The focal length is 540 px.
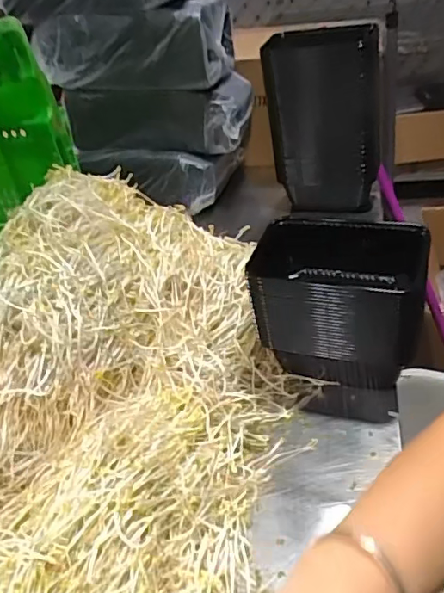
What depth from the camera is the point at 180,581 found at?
0.450 m

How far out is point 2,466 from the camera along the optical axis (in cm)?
49.0

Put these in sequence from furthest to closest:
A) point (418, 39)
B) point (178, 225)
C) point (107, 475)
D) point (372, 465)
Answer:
point (418, 39) > point (178, 225) > point (372, 465) > point (107, 475)

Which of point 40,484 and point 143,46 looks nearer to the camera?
point 40,484

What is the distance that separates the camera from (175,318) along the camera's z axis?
0.617m

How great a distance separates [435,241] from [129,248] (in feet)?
3.974

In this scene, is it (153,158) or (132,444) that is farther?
(153,158)

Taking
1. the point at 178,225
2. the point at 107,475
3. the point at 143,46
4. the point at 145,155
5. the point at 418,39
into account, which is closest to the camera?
the point at 107,475

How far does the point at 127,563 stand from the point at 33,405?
0.574 ft

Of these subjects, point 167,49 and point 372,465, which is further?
point 167,49

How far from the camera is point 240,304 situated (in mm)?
669

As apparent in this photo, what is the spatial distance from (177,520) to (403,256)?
1.168ft

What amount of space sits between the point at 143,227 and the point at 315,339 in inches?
10.26

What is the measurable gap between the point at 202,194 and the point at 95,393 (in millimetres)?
573

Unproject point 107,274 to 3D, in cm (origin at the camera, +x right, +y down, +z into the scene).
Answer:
(-12.5, -2.5, 60.6)

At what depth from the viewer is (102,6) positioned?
0.936 m

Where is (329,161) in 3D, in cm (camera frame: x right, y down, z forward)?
(19.3, -24.0, 95.6)

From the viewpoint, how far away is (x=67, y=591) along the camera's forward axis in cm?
42.8

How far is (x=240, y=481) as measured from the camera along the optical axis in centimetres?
54.4

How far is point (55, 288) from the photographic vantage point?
22.36 inches

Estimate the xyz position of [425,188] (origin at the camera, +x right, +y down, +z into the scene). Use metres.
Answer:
(1.039, -0.549, 2.709)

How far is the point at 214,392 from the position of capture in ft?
1.998

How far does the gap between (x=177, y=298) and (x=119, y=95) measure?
1.677 ft
